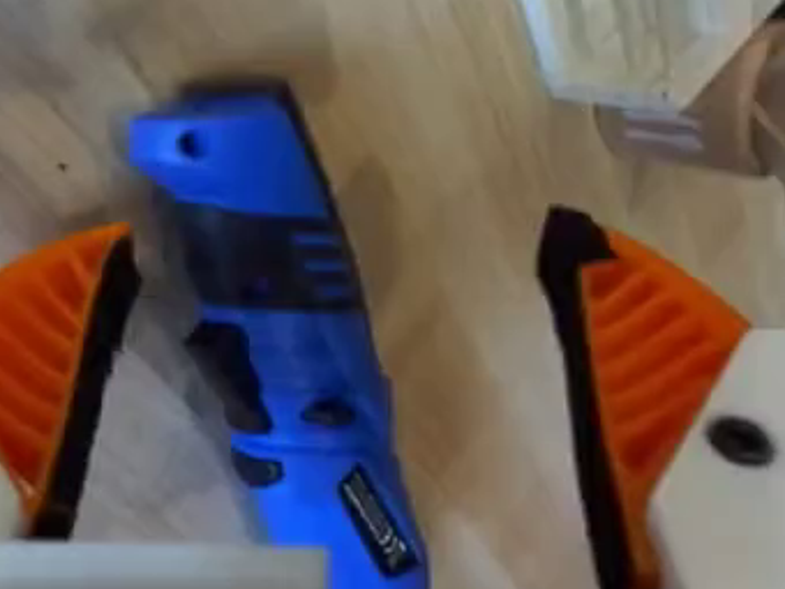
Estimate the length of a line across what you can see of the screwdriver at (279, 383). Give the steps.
Actual span ~ 4.4 cm
Edges: (224, 401), (374, 354)
Span in pixels = sqrt((374 - 224)**2 + (401 - 354)**2) = 157 px
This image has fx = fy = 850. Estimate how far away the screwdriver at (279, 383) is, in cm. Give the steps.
Depth = focal length * actual span / span in pixels = 850 * 4.4 / 157 = 23.8 cm
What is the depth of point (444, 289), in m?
0.337
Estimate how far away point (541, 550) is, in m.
0.429
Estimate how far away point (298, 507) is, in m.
0.240
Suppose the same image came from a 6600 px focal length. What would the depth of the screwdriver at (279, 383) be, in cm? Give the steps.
Depth = focal length * actual span / span in pixels = 6600 * 4.4 / 157 = 185.0 cm
